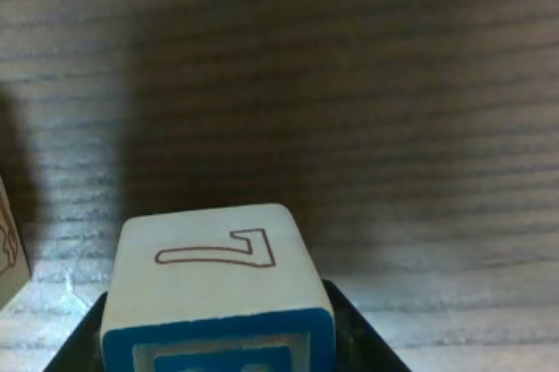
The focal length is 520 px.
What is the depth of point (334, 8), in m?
0.099
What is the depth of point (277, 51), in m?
0.101
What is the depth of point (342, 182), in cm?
10.4
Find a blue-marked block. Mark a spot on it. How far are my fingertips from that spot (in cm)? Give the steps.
Where the fingertips would meet: pixel (206, 336), depth ~ 9.5 cm
Blue-marked block: pixel (217, 333), depth ~ 7.0 cm
Ahead = object depth - fingertip depth = 7.0 - 9.5 = -2.5 cm
Right of the fingertips ~ 0.2 cm
Down from the fingertips ~ -1.0 cm
Total distance = sqrt(ahead**2 + right**2 + down**2) = sqrt((-2.5)**2 + 0.2**2 + (-1.0)**2) = 2.7 cm
